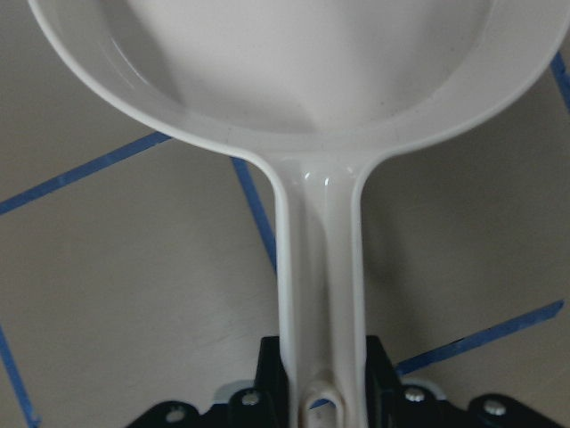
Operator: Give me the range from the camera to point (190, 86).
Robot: Roughly 20.6 centimetres.
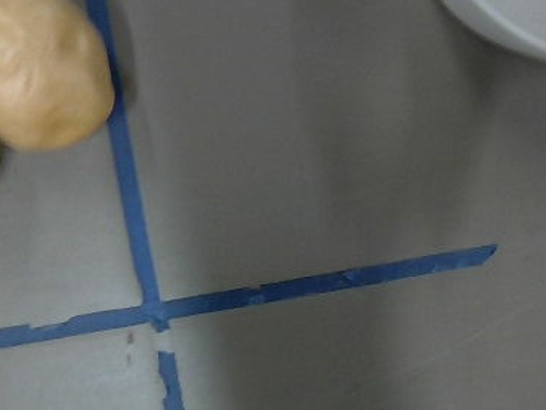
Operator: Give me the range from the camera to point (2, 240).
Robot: Roughly 35.9 centimetres.
